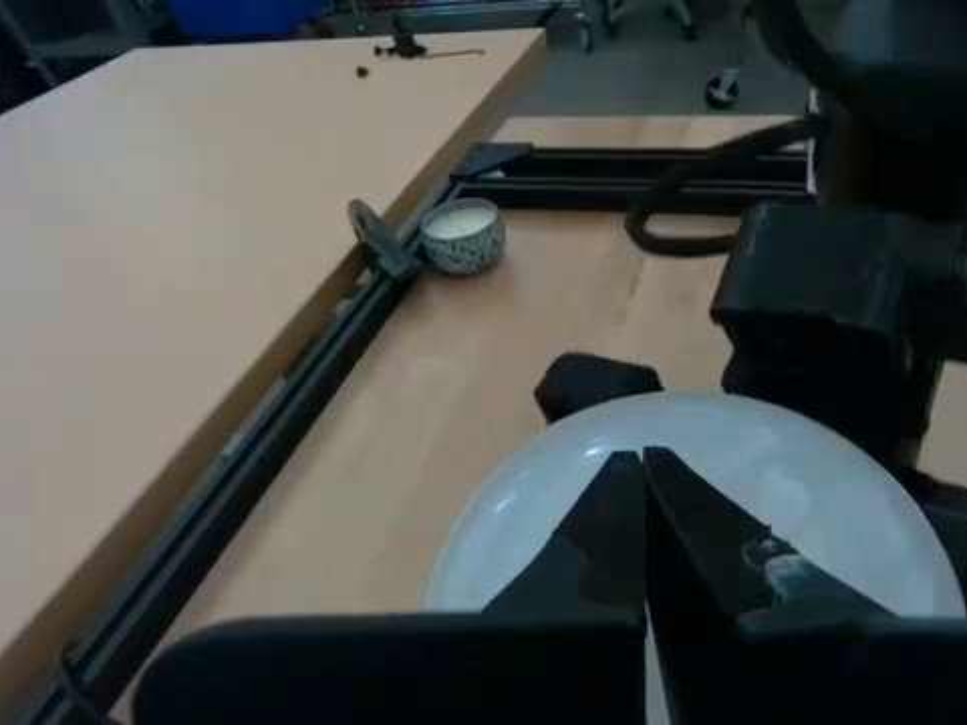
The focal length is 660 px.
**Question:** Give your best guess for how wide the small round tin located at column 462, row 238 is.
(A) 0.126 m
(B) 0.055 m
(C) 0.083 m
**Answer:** B

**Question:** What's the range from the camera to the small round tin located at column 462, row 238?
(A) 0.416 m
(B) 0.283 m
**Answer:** A

